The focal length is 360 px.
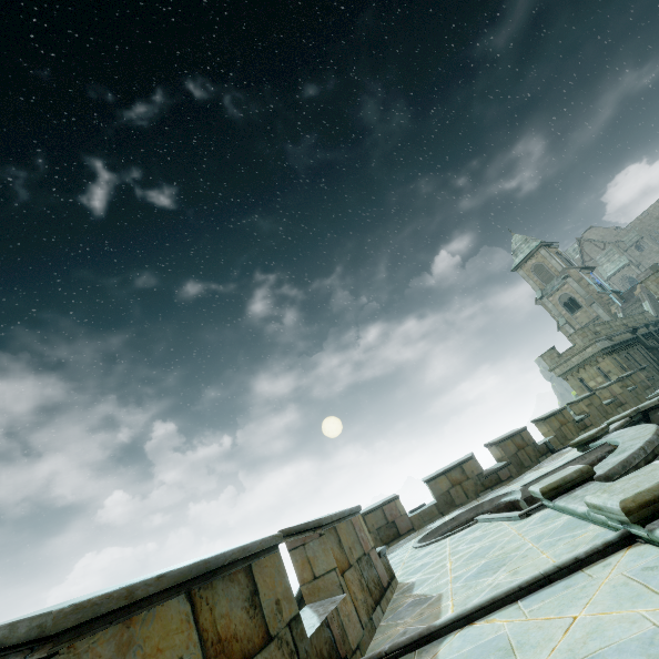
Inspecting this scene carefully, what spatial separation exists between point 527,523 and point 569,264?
184ft

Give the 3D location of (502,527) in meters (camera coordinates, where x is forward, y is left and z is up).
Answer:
(6.79, -3.28, -3.76)

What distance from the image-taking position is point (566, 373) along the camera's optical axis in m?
28.6

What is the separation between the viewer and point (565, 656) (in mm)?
2271

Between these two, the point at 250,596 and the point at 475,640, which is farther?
the point at 475,640

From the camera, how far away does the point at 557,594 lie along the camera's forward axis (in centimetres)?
312

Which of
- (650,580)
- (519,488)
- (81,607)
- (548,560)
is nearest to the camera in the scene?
(81,607)

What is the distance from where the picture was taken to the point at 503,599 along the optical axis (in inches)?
135

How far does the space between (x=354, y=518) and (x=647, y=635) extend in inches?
188

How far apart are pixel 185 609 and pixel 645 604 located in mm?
2996

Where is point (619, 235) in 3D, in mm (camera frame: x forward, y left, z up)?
(70825, -57871, 18671)

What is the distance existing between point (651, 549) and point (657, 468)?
0.88m

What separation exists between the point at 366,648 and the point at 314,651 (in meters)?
1.35

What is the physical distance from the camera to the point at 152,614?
6.75ft

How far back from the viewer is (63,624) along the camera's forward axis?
1596mm

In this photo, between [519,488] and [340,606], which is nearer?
[340,606]

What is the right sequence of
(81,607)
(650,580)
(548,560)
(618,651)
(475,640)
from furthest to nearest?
(548,560) → (475,640) → (650,580) → (618,651) → (81,607)

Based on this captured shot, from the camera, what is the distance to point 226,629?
8.15ft

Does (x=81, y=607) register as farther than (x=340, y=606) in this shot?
No

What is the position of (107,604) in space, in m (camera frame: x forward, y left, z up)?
(1.80, 1.12, -1.39)

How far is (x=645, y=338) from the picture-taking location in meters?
31.6

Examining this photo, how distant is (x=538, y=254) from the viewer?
169 feet

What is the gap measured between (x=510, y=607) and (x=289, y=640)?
205 centimetres
